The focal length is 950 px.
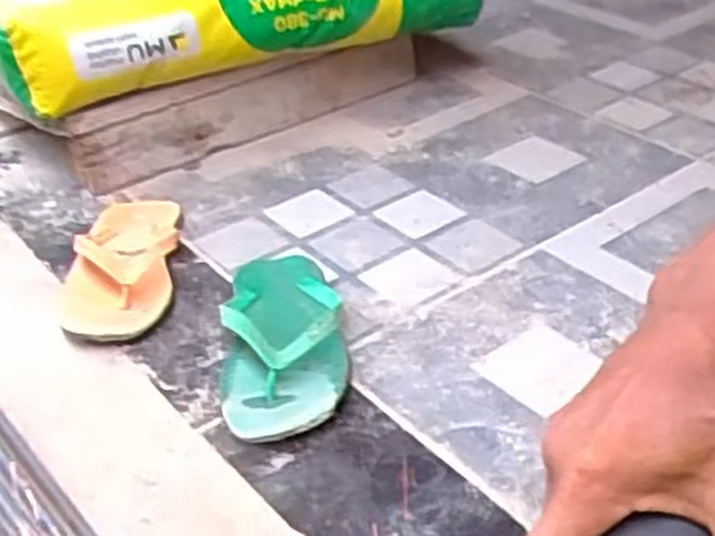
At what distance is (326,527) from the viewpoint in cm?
63.5

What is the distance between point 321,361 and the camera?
2.460ft

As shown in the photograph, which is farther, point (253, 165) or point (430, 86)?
point (430, 86)

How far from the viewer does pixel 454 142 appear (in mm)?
1058

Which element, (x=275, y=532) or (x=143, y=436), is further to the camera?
(x=143, y=436)

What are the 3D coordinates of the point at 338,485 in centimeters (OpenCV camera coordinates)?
(-1.3, 15.0, 66.2)

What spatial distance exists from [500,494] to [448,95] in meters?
0.620

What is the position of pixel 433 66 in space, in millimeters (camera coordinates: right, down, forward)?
(97, -256, 1200)

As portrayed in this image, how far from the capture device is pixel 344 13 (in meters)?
1.019

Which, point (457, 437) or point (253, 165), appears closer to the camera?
point (457, 437)

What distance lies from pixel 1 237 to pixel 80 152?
0.112 m

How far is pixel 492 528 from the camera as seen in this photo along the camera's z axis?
624 millimetres

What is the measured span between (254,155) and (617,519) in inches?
29.26

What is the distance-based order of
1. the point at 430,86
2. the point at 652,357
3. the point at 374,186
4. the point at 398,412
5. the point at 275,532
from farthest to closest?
the point at 430,86 → the point at 374,186 → the point at 398,412 → the point at 275,532 → the point at 652,357

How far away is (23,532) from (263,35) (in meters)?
0.572

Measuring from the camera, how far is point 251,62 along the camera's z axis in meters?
1.017

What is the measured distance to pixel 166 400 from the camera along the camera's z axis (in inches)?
29.21

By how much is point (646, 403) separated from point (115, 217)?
2.195ft

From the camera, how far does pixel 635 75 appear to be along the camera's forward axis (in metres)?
1.157

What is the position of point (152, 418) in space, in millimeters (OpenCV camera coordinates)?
(-154, 113, 732)

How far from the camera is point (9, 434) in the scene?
0.731m

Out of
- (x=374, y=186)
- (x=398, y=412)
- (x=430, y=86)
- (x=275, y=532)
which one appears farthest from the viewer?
(x=430, y=86)

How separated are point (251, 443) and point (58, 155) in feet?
1.609
